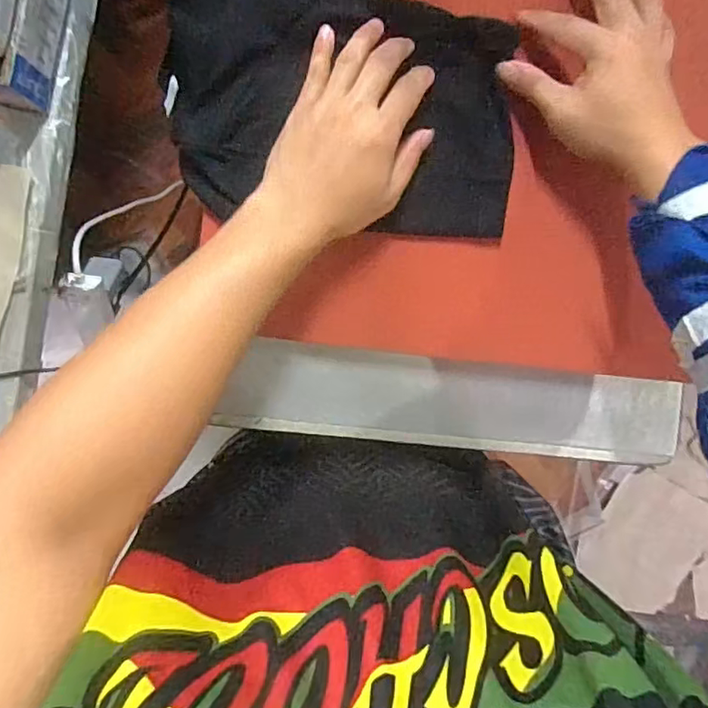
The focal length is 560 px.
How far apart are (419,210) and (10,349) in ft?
1.349

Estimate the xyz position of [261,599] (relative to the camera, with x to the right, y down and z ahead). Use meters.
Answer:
(-0.045, 0.118, 0.290)

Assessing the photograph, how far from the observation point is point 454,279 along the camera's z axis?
0.430 meters

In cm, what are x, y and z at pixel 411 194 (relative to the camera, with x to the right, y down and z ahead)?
(4.5, -12.4, 41.6)

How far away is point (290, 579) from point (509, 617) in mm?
109

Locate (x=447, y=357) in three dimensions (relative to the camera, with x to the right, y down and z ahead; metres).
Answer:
(0.074, 0.000, 0.444)

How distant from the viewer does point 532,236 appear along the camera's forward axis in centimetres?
42.6

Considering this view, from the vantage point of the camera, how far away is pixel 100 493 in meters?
0.263

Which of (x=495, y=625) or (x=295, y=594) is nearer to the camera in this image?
(x=495, y=625)

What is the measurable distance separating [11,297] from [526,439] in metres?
0.484

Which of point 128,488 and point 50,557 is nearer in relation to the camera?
point 50,557

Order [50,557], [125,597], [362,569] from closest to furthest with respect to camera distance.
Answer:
[50,557] < [125,597] < [362,569]

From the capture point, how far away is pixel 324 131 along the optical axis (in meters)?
0.349

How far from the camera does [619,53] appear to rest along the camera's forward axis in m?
0.348

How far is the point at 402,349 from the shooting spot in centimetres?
44.1

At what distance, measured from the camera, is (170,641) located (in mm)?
252

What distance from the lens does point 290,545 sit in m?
0.333

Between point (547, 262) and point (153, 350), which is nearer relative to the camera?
point (153, 350)

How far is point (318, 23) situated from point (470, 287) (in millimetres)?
226

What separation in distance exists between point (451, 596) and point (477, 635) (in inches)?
1.11

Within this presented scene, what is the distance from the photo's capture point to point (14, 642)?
219mm

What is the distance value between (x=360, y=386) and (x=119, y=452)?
0.684ft

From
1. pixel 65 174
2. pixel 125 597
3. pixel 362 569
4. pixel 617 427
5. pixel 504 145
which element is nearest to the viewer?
pixel 125 597
